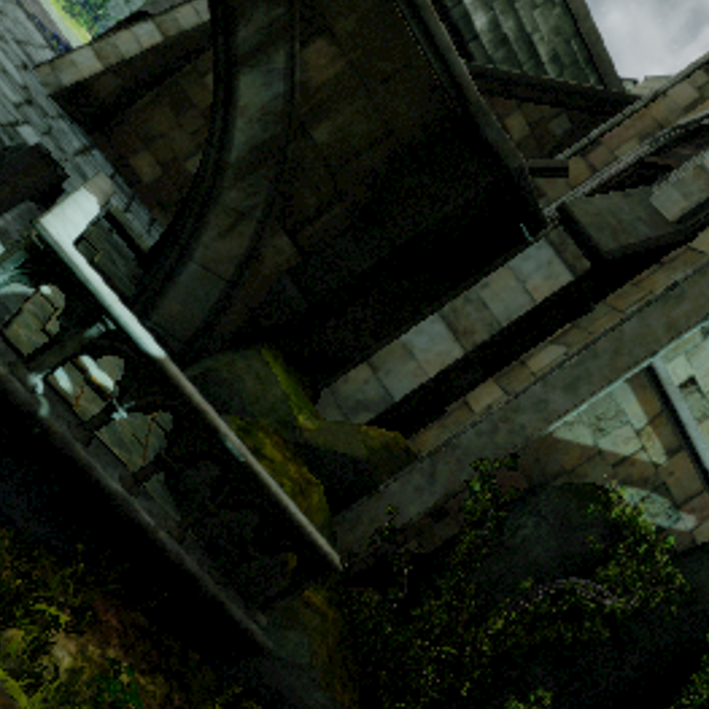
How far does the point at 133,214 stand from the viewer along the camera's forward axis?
16.5 m

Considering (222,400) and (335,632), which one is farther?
(222,400)

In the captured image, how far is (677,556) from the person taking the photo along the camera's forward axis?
9993mm

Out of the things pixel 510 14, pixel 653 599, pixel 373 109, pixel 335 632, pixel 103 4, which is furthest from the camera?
pixel 103 4

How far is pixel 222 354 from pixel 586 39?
13809 mm

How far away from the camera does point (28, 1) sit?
110ft

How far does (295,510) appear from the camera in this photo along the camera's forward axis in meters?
7.65

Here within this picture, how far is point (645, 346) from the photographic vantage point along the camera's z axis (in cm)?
912

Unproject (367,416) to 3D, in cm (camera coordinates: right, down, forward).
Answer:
(23, 83, 1088)

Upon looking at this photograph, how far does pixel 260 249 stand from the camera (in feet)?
35.4

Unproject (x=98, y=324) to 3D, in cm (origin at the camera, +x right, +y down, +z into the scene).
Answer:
(-187, -16, 697)

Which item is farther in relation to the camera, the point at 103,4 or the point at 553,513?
the point at 103,4

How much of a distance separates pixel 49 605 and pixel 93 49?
1286 centimetres

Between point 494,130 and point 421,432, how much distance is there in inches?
154

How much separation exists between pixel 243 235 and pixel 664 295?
491 centimetres

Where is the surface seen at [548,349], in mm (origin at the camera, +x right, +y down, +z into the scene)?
(2644, -32, 11388)

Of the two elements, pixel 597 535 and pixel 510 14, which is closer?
pixel 597 535

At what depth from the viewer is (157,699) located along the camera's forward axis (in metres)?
7.09

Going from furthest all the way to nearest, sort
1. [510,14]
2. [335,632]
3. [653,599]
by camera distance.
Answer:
[510,14], [653,599], [335,632]

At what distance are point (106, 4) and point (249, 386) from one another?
127ft

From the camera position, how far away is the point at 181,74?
17740mm

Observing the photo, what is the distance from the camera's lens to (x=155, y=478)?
26.5 feet

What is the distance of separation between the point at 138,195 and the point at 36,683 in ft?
43.9
